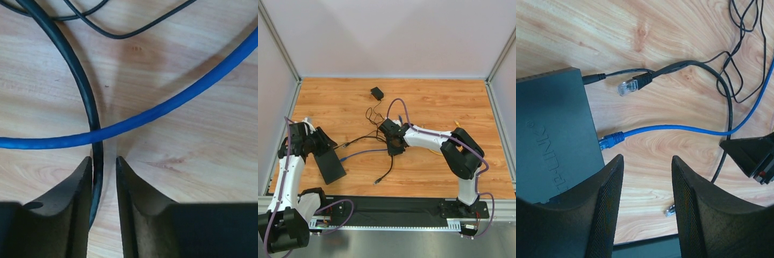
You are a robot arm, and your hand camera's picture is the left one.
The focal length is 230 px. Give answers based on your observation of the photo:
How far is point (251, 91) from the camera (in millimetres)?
123

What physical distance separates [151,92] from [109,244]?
0.464 ft

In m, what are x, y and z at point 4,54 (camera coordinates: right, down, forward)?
(-0.066, -0.040, 0.116)

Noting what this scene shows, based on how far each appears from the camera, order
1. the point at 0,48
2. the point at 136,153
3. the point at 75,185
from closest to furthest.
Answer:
the point at 75,185, the point at 0,48, the point at 136,153

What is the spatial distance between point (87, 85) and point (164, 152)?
6.2 cm

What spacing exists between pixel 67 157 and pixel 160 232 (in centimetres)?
11.9

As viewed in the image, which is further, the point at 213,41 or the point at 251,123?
the point at 251,123

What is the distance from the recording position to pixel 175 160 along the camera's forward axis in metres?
0.148

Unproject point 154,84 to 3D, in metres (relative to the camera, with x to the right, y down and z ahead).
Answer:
(0.013, -0.023, 0.123)

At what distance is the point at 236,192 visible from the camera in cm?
15.9

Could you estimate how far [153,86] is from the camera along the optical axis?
0.123m

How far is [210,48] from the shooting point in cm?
11.3

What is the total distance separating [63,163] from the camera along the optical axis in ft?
0.501

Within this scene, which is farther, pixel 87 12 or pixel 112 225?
pixel 112 225

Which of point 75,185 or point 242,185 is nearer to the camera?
point 75,185

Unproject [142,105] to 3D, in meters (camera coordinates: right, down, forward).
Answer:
(0.007, -0.013, 0.129)

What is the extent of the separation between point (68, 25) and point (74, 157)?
0.080 meters

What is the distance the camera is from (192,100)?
0.127 m

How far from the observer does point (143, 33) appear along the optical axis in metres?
0.110

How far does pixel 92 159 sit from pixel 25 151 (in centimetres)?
4.5

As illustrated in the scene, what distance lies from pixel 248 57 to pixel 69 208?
10.5 cm

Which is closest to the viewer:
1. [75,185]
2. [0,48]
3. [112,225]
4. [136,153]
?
[75,185]

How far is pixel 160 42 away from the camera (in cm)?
11.2
